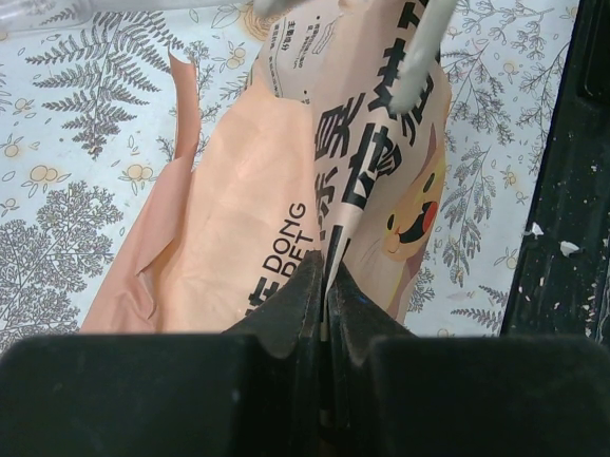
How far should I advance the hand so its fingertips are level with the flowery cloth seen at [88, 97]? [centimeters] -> The flowery cloth seen at [88, 97]: 16 cm.
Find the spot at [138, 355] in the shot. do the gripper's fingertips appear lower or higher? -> The gripper's fingertips are higher in the shot.
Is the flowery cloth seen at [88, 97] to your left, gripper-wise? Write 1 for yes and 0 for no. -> 1
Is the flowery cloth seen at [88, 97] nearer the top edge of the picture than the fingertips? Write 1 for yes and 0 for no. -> 1.
